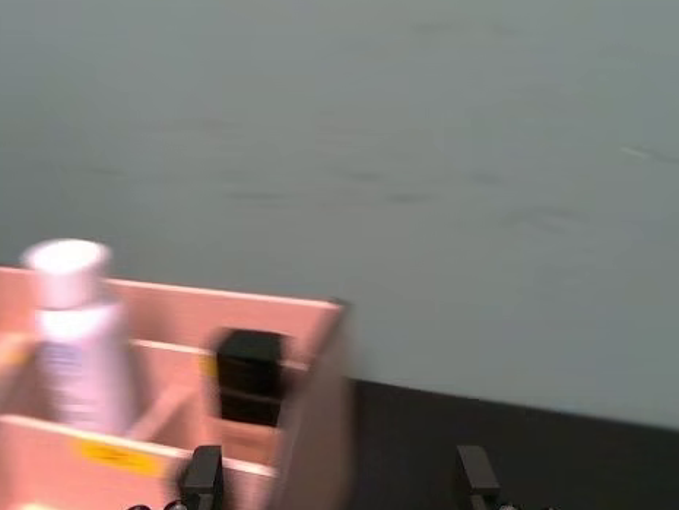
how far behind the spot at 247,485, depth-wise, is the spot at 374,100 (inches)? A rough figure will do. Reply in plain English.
Roughly 7 inches farther from the camera.

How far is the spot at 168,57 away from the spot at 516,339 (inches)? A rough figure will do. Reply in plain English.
It's about 14 inches.

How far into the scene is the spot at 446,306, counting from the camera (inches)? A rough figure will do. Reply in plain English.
Its depth is about 19 inches.

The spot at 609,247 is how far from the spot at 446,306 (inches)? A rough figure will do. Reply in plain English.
Around 5 inches.

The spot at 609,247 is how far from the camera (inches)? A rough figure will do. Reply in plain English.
It's 17 inches away.

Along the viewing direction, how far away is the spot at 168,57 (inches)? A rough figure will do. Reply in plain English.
18 inches or so.

